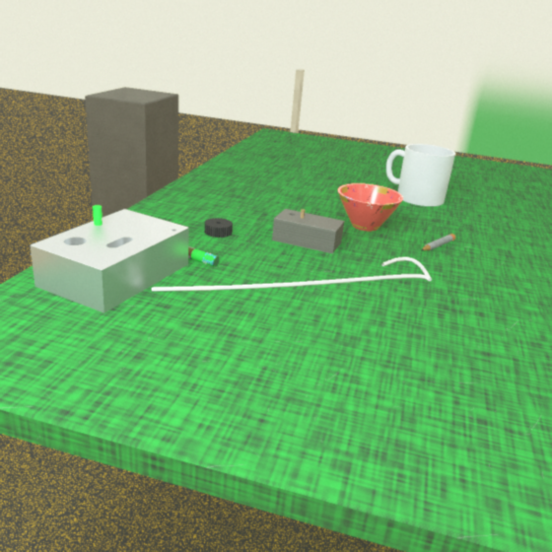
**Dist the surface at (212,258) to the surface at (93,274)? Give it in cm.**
16.9

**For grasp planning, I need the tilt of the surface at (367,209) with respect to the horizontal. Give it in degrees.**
63

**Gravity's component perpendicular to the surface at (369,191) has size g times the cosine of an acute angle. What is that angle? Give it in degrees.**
64

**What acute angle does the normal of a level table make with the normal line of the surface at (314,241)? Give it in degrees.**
90

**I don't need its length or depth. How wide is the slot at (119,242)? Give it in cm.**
1.5

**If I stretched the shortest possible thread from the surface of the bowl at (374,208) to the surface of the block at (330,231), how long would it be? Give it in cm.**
4.4

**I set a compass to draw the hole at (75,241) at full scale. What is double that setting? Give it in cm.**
2.4

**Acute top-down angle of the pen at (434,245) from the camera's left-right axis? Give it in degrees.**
45

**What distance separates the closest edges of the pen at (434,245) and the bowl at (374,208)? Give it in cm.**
7.4

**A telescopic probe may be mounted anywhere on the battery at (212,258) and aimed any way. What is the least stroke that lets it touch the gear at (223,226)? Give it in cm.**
7.0

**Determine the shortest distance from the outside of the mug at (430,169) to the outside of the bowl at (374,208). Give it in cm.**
12.3

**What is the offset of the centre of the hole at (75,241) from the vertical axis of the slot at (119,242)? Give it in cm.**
4.8

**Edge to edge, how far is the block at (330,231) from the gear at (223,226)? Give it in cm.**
6.0

